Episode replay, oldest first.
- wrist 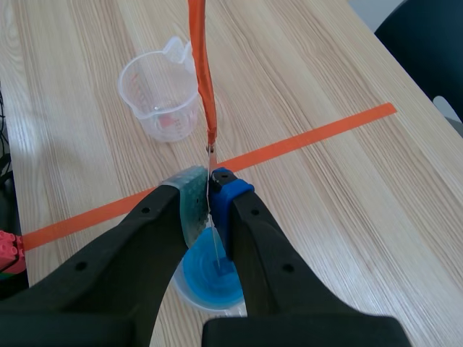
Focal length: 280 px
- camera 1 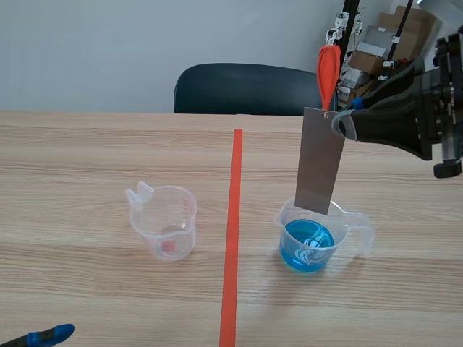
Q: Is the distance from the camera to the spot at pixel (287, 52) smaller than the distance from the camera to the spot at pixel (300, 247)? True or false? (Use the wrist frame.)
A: False.
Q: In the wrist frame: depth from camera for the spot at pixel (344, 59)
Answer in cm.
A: 45.7
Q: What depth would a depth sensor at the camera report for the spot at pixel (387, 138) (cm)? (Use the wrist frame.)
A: 40.3
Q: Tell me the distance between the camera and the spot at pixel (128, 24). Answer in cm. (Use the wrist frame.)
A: 47.1
